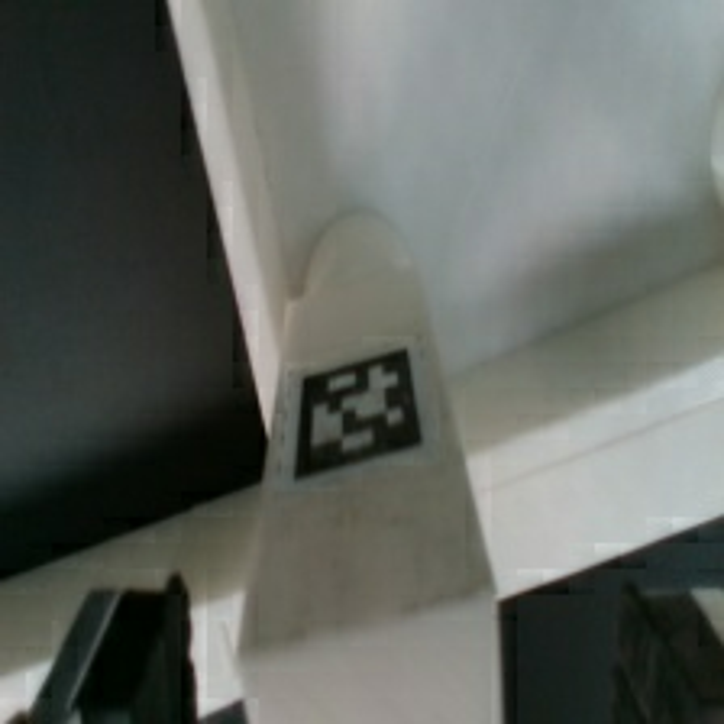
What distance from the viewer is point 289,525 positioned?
7.2 centimetres

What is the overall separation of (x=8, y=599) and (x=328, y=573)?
0.148 m

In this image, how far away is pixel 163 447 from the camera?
16.1 cm

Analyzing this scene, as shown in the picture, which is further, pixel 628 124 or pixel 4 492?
pixel 4 492

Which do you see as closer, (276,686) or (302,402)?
(276,686)

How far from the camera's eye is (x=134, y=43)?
133 millimetres

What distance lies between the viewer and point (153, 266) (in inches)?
5.81

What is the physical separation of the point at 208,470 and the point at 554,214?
11.3 cm

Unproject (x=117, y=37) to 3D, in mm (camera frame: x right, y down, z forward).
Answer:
(-64, -46, 132)

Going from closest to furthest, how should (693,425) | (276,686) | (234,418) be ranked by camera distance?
1. (276,686)
2. (693,425)
3. (234,418)

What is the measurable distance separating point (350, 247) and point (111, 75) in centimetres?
6.8

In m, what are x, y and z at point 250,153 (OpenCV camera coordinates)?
(-0.029, -0.028, 0.127)

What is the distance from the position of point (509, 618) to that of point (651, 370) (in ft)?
0.237

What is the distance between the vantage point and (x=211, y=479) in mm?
164

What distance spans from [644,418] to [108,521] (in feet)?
0.524

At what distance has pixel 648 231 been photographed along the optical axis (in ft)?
0.480

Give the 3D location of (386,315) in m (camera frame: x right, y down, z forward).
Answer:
(0.004, -0.005, 0.106)

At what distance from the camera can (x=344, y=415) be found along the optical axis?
8.6 cm

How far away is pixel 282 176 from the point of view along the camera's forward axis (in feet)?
0.459

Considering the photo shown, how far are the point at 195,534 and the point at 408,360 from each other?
3.65 inches

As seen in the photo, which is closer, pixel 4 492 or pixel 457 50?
pixel 457 50

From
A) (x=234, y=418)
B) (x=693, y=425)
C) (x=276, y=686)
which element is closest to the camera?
(x=276, y=686)

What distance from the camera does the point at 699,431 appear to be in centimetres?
13.0
